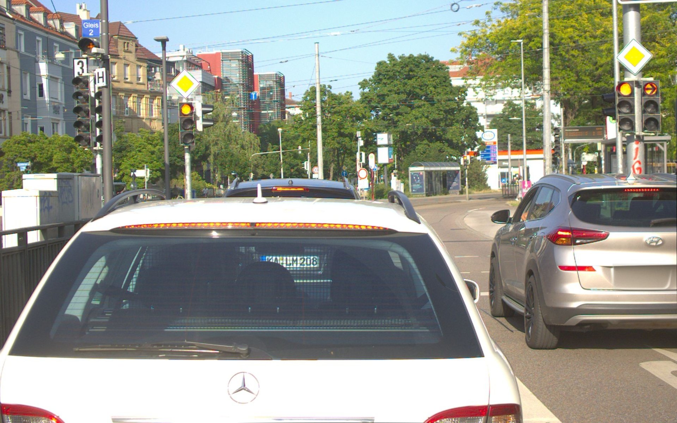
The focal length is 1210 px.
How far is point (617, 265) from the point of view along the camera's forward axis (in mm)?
10416

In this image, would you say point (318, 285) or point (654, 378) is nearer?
point (318, 285)

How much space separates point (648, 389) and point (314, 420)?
639cm

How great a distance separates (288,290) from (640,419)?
16.8ft

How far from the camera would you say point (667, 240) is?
1039 cm

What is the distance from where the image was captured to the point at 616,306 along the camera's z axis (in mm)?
10400

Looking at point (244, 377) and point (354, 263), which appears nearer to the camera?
point (244, 377)

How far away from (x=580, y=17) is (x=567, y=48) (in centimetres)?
433

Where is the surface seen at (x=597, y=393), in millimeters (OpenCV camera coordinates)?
(1975, 1396, 9120)

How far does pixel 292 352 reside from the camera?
3469mm

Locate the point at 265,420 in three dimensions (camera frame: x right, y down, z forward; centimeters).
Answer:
(-19, 58, 328)

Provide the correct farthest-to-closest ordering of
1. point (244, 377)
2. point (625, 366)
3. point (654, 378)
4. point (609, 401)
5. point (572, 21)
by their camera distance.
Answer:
point (572, 21) → point (625, 366) → point (654, 378) → point (609, 401) → point (244, 377)

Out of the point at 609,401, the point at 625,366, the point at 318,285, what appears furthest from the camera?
the point at 625,366

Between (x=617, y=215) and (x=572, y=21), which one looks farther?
(x=572, y=21)

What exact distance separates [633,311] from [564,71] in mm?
62512

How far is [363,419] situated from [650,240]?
7515mm

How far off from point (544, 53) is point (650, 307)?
68.1 metres

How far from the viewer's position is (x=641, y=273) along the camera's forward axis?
10.4 meters

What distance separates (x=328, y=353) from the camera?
3.39m

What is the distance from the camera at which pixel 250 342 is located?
3362 mm

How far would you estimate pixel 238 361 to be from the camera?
10.9 ft

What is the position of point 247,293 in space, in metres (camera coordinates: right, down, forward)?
(-0.24, 0.24, 3.34)

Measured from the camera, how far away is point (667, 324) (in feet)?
33.8
